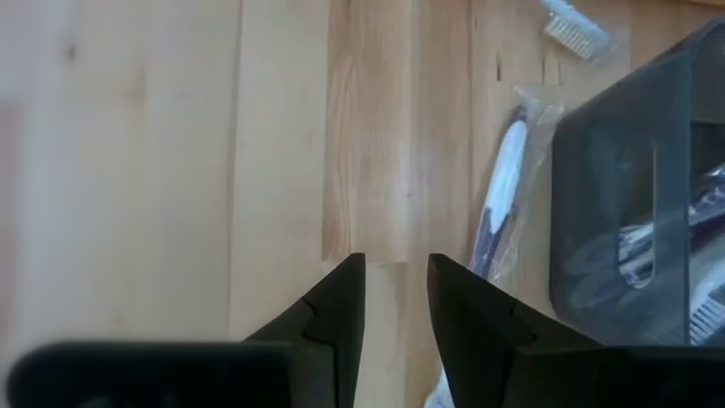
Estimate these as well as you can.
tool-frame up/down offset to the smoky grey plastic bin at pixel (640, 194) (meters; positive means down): -0.008
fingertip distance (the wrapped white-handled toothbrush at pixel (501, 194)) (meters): 0.103
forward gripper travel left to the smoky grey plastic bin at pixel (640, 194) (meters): 0.043
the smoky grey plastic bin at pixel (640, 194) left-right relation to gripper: right
